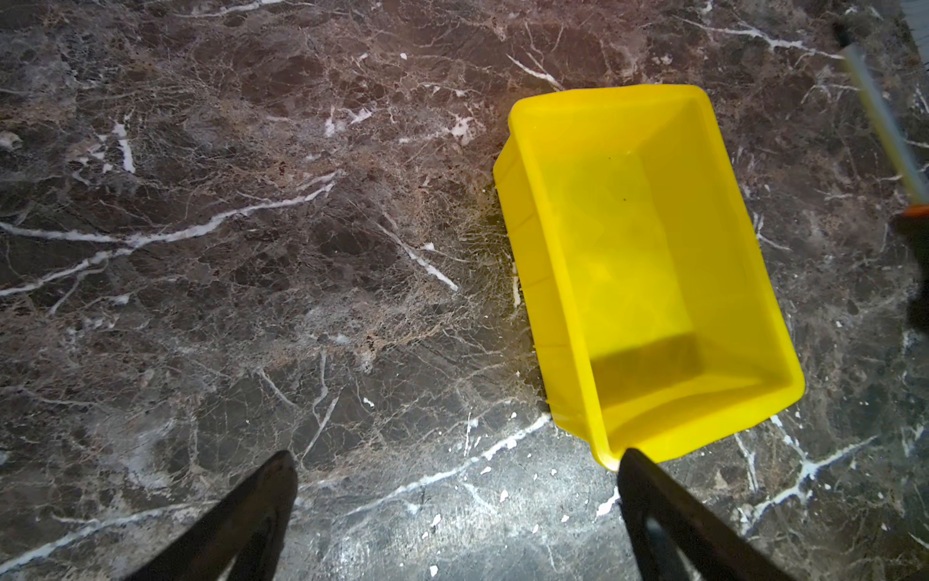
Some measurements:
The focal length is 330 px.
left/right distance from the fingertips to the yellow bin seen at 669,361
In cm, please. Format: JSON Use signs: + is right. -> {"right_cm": 20.0}
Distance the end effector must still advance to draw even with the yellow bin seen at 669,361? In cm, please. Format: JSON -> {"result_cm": 17.3}
